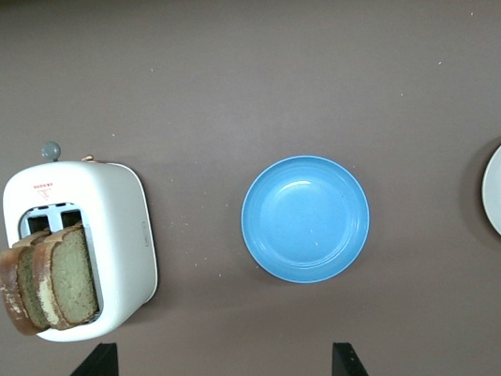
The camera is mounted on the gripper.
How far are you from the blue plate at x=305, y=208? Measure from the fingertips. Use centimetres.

43.4 cm.

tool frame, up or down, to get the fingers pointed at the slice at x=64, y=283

Down.

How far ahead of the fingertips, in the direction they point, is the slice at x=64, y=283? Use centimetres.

23.2 cm.

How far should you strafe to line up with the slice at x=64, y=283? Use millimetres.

Left: 195 mm.

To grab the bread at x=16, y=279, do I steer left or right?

Left.

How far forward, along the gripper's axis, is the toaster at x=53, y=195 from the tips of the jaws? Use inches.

10.9 in.

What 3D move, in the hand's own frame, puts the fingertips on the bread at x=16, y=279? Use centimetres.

Left: 23.2 cm, then down: 2.5 cm, then forward: 20.8 cm.

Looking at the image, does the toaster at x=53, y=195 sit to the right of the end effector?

No.

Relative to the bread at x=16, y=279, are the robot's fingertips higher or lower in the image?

Lower.

